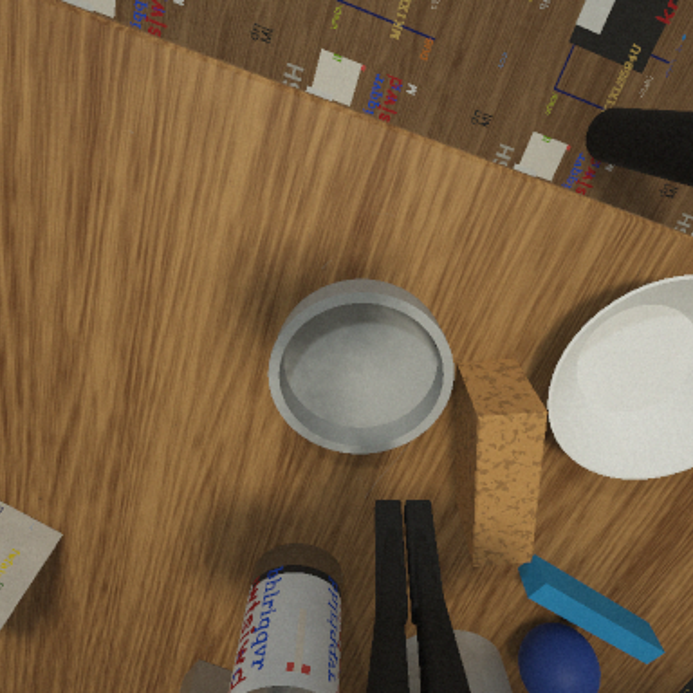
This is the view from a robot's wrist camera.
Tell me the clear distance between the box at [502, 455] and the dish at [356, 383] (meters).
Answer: Approximately 0.005 m
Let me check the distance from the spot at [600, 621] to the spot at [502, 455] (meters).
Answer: Approximately 0.170 m
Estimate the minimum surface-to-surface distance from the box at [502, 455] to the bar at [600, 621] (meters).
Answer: Approximately 0.053 m
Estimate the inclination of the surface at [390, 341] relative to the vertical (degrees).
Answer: Approximately 90 degrees
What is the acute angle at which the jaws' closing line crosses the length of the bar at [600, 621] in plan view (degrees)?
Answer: Approximately 38 degrees
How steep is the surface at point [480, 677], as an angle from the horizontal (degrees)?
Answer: Approximately 87 degrees
